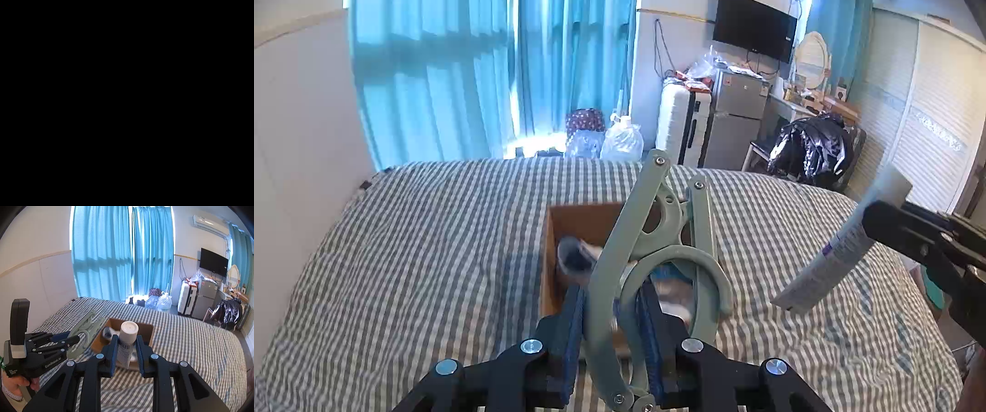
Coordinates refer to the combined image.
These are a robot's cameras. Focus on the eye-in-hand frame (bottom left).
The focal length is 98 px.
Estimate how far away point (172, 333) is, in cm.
48.7
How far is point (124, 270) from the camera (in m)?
1.80
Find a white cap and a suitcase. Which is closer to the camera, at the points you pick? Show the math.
White cap: at (128, 331), depth ~ 10.3 cm
Suitcase: at (185, 299), depth ~ 156.4 cm
Depths: 10.3 < 156.4
Closer to the camera: white cap
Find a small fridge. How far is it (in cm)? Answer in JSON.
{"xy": [205, 301], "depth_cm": 140.5}
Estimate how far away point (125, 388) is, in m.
0.29
